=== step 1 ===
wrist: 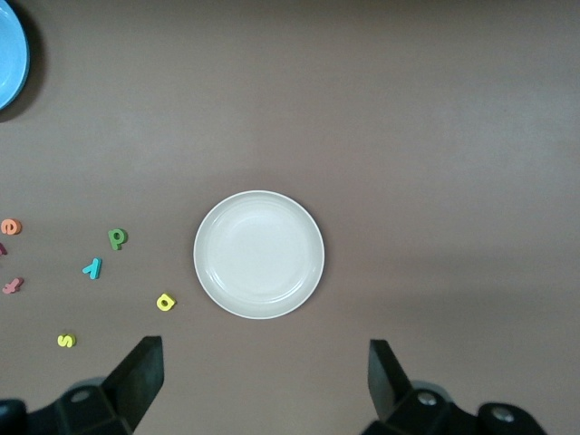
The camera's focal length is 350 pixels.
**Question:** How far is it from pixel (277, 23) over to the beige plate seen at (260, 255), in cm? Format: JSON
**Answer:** {"result_cm": 35.3}

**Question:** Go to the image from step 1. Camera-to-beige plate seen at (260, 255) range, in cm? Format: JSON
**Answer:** {"result_cm": 55.0}

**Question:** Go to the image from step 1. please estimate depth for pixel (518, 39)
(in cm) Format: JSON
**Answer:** {"result_cm": 51.3}

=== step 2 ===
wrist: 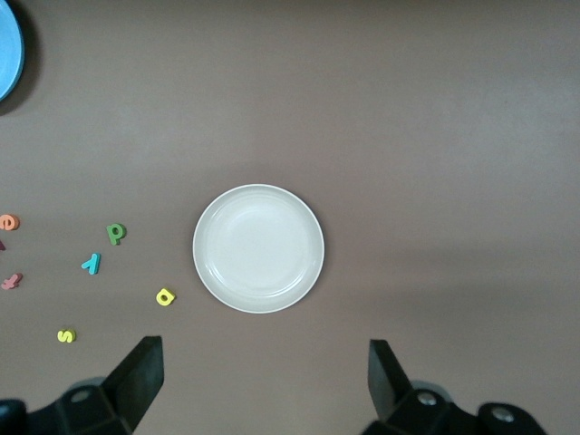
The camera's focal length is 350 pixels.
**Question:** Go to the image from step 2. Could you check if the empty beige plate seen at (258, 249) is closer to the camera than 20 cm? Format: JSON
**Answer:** {"result": false}

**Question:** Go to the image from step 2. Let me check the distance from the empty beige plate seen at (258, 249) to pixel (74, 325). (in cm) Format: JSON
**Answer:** {"result_cm": 33.8}

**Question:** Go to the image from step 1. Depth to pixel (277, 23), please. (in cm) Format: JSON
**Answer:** {"result_cm": 52.3}

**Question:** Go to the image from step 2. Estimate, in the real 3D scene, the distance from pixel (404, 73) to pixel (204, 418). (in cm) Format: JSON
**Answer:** {"result_cm": 64.0}

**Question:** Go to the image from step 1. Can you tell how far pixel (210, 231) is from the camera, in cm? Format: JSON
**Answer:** {"result_cm": 54.0}

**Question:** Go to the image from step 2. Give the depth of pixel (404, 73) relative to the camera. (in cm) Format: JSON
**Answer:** {"result_cm": 51.8}

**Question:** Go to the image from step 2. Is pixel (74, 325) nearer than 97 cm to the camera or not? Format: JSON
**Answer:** {"result": true}

